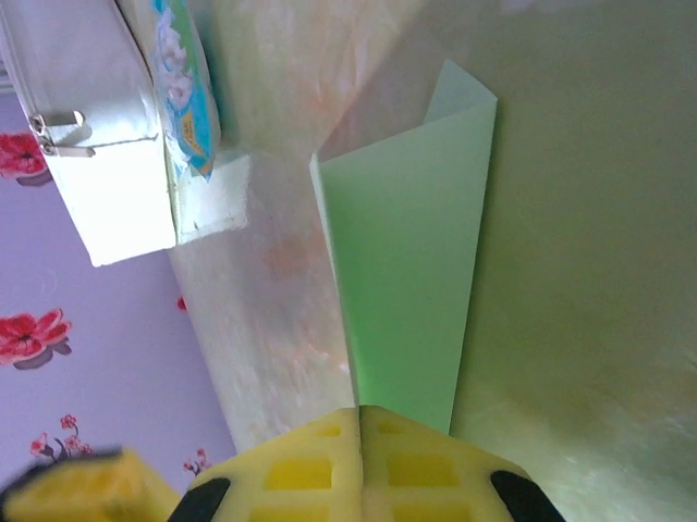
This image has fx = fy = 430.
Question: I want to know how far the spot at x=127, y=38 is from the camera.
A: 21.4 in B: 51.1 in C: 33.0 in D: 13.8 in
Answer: D: 13.8 in

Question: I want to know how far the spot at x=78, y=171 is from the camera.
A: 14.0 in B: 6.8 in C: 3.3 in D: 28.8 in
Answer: A: 14.0 in

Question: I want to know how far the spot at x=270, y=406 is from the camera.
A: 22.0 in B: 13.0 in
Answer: B: 13.0 in

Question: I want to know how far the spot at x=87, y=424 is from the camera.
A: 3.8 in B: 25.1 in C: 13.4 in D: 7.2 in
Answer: B: 25.1 in

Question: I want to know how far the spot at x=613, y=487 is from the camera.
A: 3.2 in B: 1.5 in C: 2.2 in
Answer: A: 3.2 in

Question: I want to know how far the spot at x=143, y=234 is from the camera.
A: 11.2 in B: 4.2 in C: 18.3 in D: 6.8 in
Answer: C: 18.3 in

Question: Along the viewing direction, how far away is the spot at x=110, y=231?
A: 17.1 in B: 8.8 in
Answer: A: 17.1 in

